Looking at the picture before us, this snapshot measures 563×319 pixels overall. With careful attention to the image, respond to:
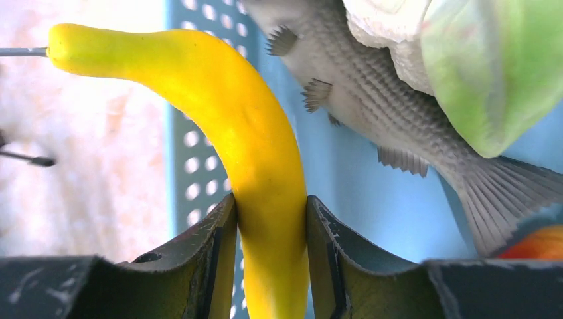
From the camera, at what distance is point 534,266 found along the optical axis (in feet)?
0.11

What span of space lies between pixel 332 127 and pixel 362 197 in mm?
51

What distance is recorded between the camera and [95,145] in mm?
320

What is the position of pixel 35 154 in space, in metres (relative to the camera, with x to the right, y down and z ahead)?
(-0.330, -0.009, 0.380)

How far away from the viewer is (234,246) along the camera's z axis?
0.12m

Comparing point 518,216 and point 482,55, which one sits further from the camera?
point 518,216

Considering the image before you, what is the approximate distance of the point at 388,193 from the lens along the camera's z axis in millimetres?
183

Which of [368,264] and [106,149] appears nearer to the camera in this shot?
[368,264]

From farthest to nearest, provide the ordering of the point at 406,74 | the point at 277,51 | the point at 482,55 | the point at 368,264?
1. the point at 277,51
2. the point at 406,74
3. the point at 482,55
4. the point at 368,264

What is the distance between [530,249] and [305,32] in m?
0.15

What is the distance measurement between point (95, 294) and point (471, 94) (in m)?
0.12

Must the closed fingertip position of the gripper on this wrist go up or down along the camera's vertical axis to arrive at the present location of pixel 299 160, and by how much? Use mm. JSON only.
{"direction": "up", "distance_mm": 21}

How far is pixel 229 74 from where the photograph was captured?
110 mm

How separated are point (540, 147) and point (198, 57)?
0.564 feet

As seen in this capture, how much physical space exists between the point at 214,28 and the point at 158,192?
0.17 metres

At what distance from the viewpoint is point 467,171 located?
0.459ft

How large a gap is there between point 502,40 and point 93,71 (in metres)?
0.13

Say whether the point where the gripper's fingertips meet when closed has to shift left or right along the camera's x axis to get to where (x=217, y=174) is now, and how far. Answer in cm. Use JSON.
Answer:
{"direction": "left", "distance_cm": 3.6}

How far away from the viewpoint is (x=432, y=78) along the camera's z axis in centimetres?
10.4

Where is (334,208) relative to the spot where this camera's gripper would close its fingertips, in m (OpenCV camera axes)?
(0.040, 0.012, 0.051)

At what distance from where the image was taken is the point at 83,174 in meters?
0.33

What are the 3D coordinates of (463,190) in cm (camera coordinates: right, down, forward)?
(9.0, 1.4, 14.2)

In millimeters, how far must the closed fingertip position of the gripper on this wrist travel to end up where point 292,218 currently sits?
24

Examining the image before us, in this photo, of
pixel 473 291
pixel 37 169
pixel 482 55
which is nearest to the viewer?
pixel 473 291

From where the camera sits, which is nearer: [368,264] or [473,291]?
[473,291]

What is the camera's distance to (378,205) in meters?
0.19

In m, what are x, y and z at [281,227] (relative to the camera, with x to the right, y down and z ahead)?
(0.000, 0.029, 0.126)
